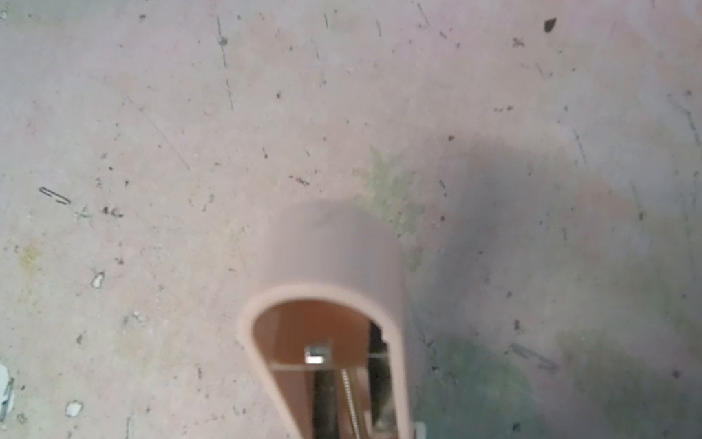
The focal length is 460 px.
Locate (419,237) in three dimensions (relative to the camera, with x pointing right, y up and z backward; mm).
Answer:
(19, -6, -128)

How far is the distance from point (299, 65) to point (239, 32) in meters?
0.024

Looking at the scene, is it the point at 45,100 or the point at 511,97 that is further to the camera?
the point at 45,100

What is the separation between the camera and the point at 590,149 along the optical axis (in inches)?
4.99

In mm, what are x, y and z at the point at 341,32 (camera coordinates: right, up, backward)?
(-2, 51, -151)

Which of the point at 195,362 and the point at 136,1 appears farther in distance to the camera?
the point at 136,1

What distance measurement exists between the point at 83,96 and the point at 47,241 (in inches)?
1.82

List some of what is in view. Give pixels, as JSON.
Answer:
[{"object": "stapler", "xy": [330, 272]}]

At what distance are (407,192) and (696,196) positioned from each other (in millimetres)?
73

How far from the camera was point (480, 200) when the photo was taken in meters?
0.128

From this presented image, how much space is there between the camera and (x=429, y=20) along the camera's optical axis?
147 millimetres

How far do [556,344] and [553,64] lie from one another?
0.236 ft

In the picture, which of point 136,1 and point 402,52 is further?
point 136,1

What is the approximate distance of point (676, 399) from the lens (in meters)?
0.104

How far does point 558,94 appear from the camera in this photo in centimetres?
13.3

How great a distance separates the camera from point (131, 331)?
0.440 feet

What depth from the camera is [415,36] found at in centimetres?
14.6

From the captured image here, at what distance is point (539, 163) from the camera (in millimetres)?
128
